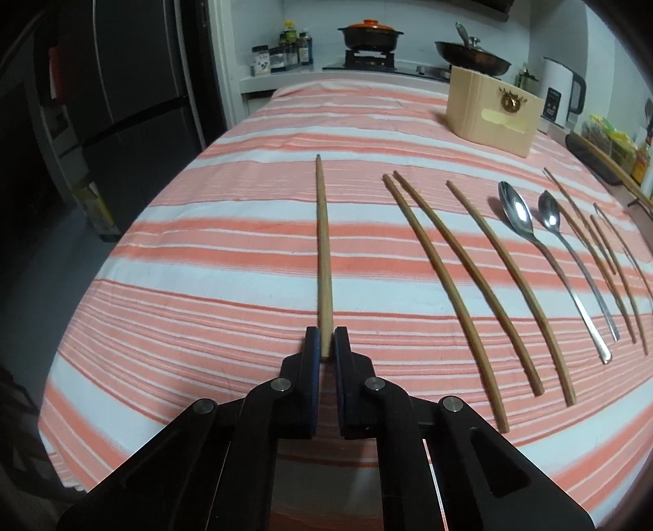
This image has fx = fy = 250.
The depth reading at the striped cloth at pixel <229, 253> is 17.5 cm.
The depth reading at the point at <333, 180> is 23.4 cm.
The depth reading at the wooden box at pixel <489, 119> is 29.3 cm.
